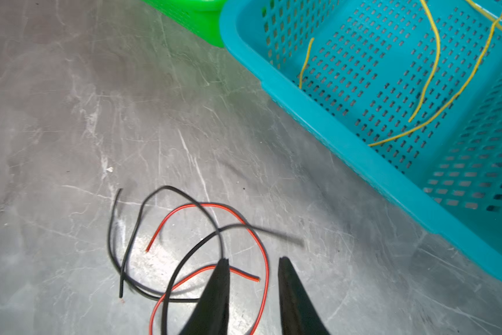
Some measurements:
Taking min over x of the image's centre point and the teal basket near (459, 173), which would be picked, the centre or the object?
the centre
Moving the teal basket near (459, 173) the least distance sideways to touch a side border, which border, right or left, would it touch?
right
